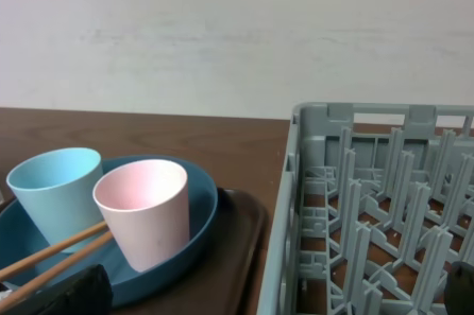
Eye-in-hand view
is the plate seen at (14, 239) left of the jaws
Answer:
yes
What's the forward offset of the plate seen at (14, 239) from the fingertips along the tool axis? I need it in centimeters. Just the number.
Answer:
18.0
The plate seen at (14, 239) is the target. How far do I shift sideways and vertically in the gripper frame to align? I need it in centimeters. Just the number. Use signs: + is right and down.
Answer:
(-23.2, 11.6)
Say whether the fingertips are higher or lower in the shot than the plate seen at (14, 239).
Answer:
lower
